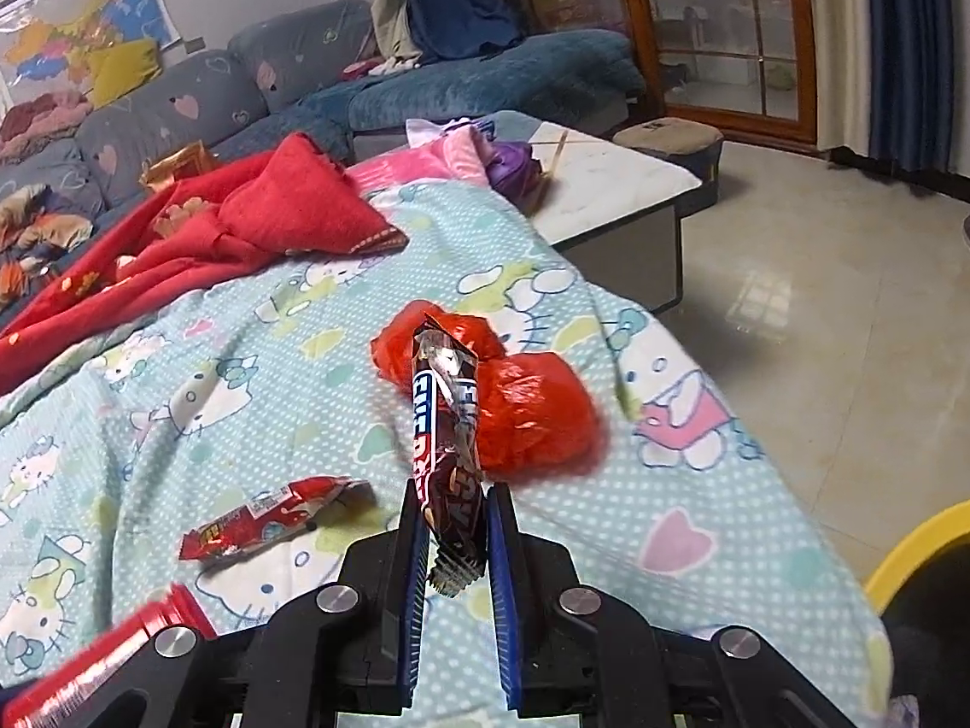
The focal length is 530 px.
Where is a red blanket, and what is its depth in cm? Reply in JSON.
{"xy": [216, 226], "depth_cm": 50.0}
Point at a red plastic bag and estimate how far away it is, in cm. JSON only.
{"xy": [539, 419], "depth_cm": 22.5}
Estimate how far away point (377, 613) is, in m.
0.077
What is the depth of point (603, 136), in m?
1.867
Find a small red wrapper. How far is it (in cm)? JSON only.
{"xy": [269, 516], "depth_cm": 24.4}
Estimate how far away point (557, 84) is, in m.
1.608
